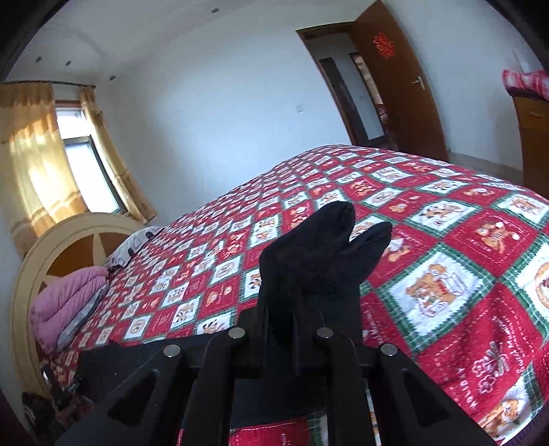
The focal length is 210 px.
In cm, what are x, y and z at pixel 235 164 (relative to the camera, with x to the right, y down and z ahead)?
(-47.6, -84.0, 231.8)

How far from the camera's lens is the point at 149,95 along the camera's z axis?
5.940 ft

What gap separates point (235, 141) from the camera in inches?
87.16

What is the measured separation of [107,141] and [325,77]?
253.6 centimetres

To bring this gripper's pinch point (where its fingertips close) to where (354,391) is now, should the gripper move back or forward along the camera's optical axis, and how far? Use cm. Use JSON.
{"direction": "back", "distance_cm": 8.3}

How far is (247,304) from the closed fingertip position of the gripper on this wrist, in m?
0.207

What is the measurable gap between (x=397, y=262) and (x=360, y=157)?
0.699 meters

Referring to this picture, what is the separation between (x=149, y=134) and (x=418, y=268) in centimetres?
283.6

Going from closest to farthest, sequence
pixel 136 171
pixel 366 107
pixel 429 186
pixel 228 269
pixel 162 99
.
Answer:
pixel 429 186 < pixel 228 269 < pixel 162 99 < pixel 136 171 < pixel 366 107

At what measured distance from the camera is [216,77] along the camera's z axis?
73.00 inches

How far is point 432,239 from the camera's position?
19.8cm

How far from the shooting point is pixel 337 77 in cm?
302.3

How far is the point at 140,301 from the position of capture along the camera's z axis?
530 millimetres

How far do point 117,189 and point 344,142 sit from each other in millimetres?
2603

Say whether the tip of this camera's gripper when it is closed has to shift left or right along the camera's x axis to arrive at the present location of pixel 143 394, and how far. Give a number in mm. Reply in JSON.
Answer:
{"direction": "left", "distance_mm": 45}

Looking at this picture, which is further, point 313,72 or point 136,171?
point 136,171

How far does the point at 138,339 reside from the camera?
1.193ft

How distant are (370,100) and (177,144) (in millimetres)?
3654

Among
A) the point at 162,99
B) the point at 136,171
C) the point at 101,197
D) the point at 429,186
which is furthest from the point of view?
the point at 136,171

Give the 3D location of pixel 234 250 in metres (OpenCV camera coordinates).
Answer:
(-0.110, 0.038, 0.546)

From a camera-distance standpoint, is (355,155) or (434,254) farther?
(355,155)

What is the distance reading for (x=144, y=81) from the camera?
5.606 ft

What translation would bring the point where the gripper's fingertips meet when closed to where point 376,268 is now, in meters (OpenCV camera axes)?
(0.117, 0.002, 0.101)

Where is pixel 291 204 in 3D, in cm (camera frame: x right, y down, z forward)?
(4.6, -9.8, 64.7)

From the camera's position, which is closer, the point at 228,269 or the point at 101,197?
the point at 228,269

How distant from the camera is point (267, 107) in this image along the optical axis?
6.818 feet

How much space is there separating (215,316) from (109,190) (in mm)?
2153
